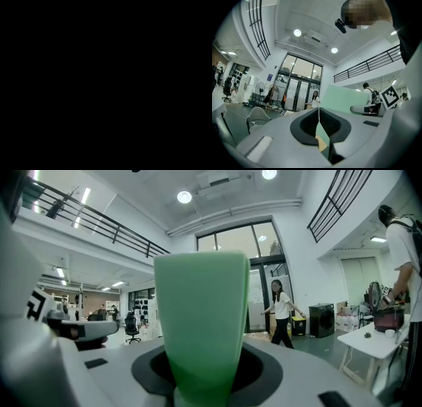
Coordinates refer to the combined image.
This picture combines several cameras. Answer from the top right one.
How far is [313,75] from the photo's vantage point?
159.68 inches

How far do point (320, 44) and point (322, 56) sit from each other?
1334mm

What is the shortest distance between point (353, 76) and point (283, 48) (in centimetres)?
563.8

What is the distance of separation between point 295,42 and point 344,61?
183.97 inches

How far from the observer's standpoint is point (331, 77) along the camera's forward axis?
4448mm

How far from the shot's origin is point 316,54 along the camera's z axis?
144.76 inches

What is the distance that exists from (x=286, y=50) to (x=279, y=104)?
12.827 feet

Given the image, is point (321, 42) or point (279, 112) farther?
point (321, 42)

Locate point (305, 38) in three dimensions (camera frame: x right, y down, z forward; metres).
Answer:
(-0.852, -3.149, 2.701)

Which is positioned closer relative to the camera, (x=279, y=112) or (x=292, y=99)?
(x=279, y=112)

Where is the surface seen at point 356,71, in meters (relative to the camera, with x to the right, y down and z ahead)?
(2.570, -0.820, 2.695)

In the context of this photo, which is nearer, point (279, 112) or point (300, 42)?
point (279, 112)

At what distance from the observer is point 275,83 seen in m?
2.717

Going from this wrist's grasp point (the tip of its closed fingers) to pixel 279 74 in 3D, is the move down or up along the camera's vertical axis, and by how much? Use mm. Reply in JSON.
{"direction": "up", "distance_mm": 699}

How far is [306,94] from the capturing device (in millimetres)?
3432

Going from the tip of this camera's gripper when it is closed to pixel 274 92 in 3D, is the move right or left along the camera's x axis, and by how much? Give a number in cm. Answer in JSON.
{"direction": "left", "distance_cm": 235.9}

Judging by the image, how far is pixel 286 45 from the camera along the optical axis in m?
2.860

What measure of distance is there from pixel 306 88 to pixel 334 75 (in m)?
2.772

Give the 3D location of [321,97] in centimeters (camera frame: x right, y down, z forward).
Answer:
(26.5, 103.1, 361.9)

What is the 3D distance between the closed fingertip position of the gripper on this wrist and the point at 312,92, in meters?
3.648

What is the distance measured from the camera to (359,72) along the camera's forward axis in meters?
2.508

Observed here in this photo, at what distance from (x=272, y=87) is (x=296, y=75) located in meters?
1.725

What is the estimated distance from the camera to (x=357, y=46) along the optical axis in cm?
263.9

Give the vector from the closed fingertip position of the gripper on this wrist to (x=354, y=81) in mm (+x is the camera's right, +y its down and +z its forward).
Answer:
(2247, -216, 2502)

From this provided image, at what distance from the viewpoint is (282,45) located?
2756mm
